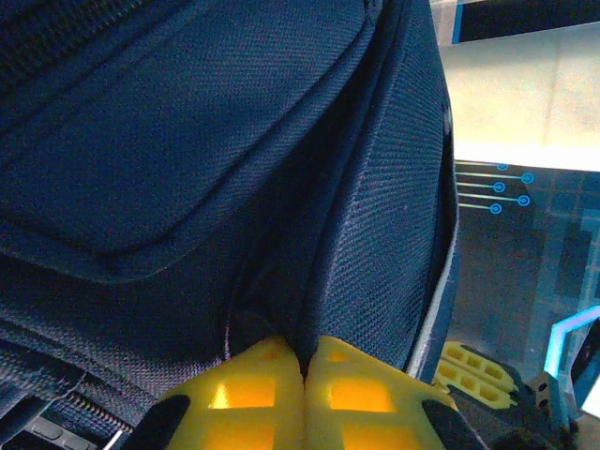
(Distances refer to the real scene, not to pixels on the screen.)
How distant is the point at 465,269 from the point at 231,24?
681mm

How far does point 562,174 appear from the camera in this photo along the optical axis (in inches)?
22.32

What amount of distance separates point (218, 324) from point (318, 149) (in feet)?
0.166

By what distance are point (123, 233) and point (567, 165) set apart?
411mm

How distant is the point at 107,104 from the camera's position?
0.201ft

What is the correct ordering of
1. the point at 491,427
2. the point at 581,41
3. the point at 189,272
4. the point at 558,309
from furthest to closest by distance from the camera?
the point at 558,309, the point at 581,41, the point at 491,427, the point at 189,272

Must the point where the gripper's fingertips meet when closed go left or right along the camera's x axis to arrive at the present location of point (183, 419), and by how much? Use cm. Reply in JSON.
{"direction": "left", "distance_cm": 2.0}

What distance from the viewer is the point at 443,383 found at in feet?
0.681

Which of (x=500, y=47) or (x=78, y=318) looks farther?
(x=500, y=47)

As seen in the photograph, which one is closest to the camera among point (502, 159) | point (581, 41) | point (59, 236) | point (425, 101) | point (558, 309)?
point (59, 236)

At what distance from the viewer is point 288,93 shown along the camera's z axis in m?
0.083

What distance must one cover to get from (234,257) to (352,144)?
1.56 inches

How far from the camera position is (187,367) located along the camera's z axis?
8.7 centimetres

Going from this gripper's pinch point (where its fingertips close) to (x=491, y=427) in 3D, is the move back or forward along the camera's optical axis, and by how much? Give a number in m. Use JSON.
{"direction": "forward", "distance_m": 0.098}

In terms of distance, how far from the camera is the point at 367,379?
0.070 meters

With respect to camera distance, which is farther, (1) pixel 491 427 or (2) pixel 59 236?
(1) pixel 491 427

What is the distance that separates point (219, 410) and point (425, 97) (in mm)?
98

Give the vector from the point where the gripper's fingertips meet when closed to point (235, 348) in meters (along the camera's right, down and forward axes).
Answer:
(-0.018, -0.003, 0.000)

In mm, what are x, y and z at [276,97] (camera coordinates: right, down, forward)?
(-5, -28, 81)

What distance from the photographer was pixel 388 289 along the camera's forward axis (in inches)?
4.19

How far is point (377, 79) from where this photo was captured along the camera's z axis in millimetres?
94

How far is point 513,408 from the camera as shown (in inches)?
7.81

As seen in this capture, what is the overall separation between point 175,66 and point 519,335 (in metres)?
0.719

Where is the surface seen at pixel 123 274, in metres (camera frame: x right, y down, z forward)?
(-0.032, 0.009, 0.066)

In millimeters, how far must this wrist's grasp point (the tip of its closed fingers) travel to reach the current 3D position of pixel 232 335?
20

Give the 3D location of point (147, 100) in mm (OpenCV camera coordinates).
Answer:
(-27, -22, 65)

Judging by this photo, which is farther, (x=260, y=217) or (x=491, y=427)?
(x=491, y=427)
